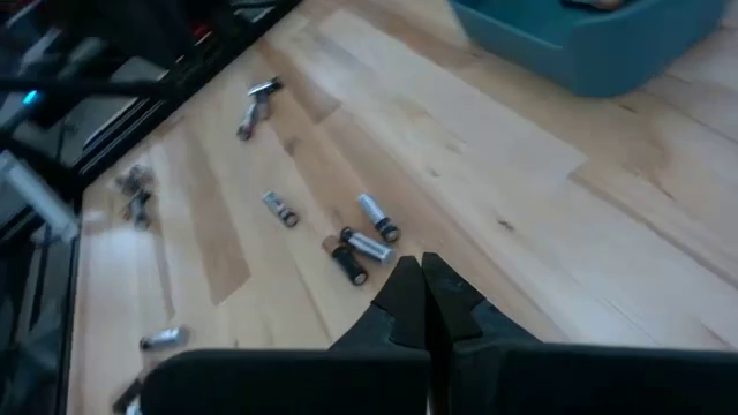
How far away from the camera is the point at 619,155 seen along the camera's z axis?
0.805ft

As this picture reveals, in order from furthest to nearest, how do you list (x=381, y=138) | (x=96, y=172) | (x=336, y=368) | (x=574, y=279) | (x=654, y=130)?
(x=96, y=172)
(x=381, y=138)
(x=654, y=130)
(x=574, y=279)
(x=336, y=368)

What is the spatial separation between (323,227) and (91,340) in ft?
0.978

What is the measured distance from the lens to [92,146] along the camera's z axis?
63.3 centimetres

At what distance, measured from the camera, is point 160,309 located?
1.232ft

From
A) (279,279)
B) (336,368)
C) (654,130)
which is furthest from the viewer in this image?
(279,279)

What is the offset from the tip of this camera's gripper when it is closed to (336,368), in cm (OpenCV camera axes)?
(-1.4, -0.4, -7.4)

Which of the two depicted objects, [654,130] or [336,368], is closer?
[336,368]

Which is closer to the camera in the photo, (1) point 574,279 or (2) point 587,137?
(1) point 574,279

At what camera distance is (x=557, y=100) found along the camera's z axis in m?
0.288

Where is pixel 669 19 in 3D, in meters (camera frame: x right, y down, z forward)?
(0.171, -0.110, 0.215)

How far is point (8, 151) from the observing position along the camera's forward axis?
0.544 m

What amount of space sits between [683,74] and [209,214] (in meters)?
0.442

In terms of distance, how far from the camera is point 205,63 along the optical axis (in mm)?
600

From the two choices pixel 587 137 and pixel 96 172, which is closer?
pixel 587 137

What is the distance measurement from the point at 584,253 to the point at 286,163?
0.295 meters

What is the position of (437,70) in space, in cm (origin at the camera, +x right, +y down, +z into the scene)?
(6.3, -13.7, 36.9)

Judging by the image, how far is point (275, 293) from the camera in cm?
31.9

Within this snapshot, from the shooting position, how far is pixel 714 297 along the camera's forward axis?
187 mm

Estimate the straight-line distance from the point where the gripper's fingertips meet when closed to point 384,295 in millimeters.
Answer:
32

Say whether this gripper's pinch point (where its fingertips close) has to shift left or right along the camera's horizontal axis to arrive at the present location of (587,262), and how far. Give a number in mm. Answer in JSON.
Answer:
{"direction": "right", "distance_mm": 117}

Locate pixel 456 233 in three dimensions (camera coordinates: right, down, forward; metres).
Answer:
(0.059, 0.017, 0.271)

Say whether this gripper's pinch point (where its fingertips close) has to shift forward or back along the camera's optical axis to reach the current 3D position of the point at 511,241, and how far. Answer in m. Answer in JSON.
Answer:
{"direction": "forward", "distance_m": 0.140}

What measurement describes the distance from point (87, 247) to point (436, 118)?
0.506m

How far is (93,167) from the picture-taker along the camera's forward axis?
60.8cm

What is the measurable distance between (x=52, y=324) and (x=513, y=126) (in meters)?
0.562

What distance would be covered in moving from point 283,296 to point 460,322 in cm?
26.7
